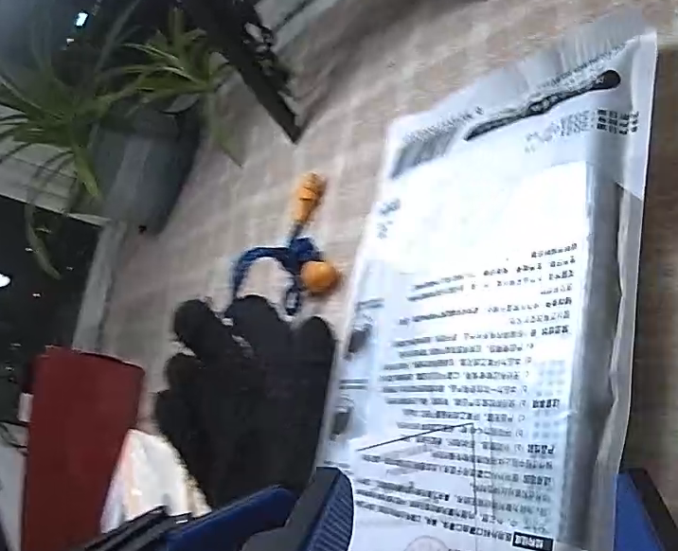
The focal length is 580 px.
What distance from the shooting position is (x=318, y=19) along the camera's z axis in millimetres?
417

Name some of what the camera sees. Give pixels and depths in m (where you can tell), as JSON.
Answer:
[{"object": "potted plant", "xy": [96, 115]}, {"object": "glove", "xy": [259, 390], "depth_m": 0.267}, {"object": "red box", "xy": [78, 429], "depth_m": 0.503}]

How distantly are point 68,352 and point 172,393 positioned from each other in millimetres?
278

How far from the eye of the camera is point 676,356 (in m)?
0.120

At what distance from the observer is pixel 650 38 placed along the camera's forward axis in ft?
0.459

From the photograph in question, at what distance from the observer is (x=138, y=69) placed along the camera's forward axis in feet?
1.440

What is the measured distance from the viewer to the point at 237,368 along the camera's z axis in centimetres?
27.6

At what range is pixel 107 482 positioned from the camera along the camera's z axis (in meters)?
0.508

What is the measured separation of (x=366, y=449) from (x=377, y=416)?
0.035 feet

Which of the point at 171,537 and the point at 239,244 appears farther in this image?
the point at 239,244

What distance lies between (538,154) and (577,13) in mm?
79

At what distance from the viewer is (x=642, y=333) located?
13.0 cm

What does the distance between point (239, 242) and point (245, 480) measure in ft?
0.600

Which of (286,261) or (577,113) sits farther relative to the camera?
(286,261)

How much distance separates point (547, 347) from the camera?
0.415 ft

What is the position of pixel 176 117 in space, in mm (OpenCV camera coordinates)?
(-189, -177, 631)

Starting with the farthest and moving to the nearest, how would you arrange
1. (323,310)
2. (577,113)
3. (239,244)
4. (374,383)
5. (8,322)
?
(8,322)
(239,244)
(323,310)
(374,383)
(577,113)

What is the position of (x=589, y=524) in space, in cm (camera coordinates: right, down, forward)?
(5.1, 5.2, 10.7)
